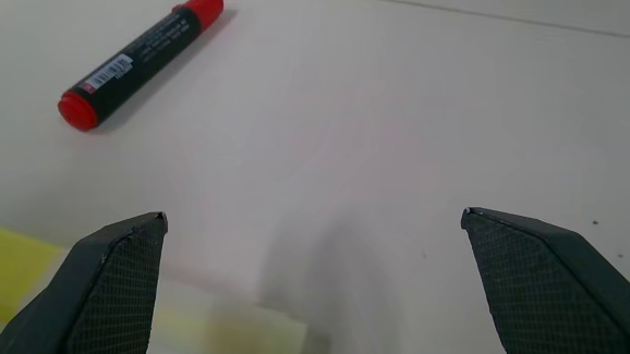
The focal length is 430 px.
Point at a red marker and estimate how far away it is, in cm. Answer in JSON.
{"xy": [98, 95], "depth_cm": 18.7}
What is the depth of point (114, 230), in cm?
8.5
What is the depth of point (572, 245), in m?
0.070
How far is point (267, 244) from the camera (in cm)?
15.2
